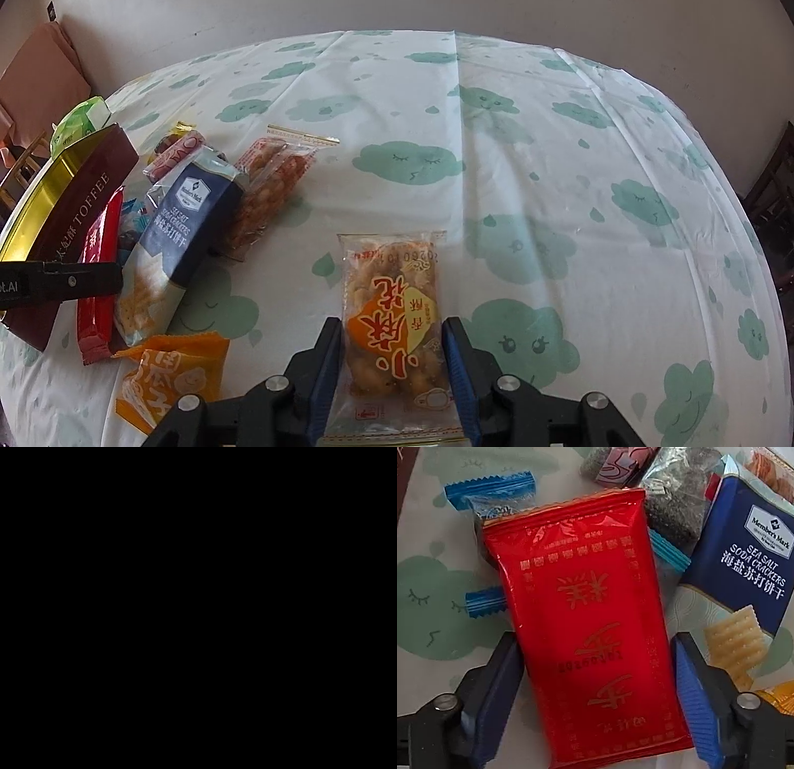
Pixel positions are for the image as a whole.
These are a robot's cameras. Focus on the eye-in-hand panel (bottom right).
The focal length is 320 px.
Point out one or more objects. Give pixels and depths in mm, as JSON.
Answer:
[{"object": "blue cracker pack", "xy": [751, 562], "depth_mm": 132}, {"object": "orange packet", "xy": [793, 698], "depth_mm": 128}, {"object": "red snack packet", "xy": [590, 598], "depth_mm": 104}]

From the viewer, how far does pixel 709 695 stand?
8.2 cm

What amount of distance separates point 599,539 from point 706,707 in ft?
0.196

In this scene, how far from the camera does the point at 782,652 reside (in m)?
0.164

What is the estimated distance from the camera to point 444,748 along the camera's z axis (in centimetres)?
6.3

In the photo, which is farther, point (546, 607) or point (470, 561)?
point (470, 561)

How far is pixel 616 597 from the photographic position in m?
0.104

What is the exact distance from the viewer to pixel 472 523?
0.139 m

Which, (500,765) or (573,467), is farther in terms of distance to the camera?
(573,467)

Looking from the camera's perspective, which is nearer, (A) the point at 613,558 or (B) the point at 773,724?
(B) the point at 773,724

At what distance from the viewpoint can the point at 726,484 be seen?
0.439 feet

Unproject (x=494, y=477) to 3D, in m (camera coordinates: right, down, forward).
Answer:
(-0.047, -0.059, 0.136)

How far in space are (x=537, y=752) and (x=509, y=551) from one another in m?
0.084

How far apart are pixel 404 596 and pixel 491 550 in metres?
0.056

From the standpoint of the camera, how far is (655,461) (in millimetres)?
138

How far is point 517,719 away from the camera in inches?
5.05

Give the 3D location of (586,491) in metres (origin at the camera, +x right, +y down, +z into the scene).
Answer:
(-0.005, -0.059, 0.155)

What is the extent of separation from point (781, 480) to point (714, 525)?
0.082m
